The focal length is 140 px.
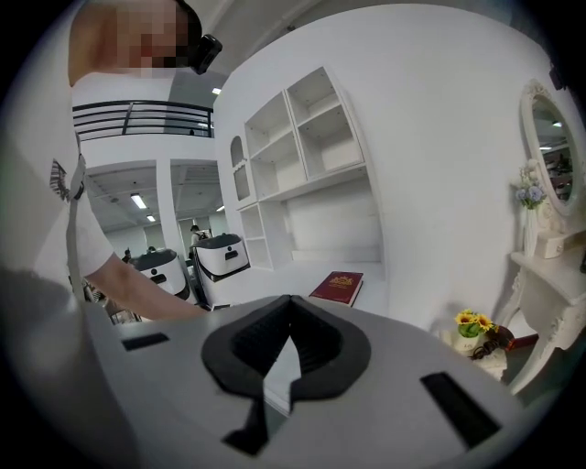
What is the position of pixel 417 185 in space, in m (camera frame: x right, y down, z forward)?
(0.632, -0.219, 0.537)

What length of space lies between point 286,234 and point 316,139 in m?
0.717

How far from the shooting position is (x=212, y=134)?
211.0 centimetres

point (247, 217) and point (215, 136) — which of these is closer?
point (247, 217)

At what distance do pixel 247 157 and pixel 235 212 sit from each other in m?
1.054

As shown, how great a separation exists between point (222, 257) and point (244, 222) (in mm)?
555

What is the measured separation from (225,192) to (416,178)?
216.2 centimetres

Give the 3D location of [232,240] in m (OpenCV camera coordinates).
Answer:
(-0.685, 0.134, 1.508)

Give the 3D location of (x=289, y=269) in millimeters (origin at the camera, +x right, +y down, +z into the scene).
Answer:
(-14, 282, 926)

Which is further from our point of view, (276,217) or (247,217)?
(247,217)

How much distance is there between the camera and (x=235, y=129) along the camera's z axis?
148.8 cm

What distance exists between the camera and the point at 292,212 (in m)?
1.125

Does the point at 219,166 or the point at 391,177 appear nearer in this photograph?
the point at 391,177

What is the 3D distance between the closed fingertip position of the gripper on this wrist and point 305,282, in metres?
0.636

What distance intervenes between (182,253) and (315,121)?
2.113 meters

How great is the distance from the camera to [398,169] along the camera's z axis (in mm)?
583

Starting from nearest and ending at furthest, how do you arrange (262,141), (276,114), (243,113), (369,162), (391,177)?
(369,162) → (391,177) → (276,114) → (262,141) → (243,113)

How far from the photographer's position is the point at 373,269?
0.654 meters

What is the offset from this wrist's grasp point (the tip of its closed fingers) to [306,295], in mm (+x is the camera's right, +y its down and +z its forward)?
(71, 240, 463)

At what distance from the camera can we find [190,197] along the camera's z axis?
3569 mm

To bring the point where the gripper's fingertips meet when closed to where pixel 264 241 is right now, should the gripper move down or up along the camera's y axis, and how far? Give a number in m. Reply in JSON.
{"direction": "down", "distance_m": 0.061}

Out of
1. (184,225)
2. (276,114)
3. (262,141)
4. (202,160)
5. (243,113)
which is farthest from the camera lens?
(184,225)

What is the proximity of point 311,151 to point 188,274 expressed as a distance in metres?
2.166

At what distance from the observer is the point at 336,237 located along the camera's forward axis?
2.992 feet

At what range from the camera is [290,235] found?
1.187 meters

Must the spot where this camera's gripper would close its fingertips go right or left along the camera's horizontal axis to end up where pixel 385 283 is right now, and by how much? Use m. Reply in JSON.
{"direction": "right", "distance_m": 0.412}

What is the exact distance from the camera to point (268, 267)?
3.385ft
